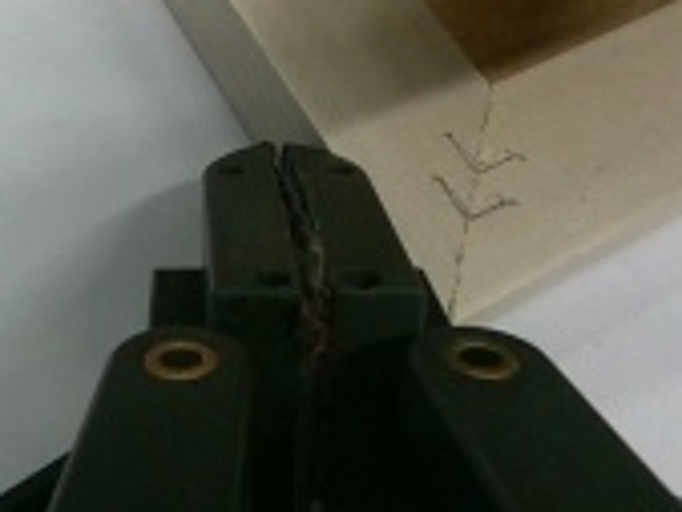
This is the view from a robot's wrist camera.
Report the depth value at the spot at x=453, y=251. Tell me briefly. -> Roughly 10.1 cm from the viewpoint.
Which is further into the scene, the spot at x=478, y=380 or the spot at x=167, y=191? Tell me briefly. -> The spot at x=167, y=191, I'd say.
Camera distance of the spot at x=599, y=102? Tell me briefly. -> 11.4 cm, roughly.
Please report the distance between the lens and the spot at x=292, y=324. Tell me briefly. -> Depth: 7.8 cm.
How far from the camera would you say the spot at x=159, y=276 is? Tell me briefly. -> Close to 8.8 cm.
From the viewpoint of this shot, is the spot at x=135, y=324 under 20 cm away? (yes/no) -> yes
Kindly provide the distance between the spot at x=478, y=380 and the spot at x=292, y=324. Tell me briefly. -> My estimate is 1.6 cm.
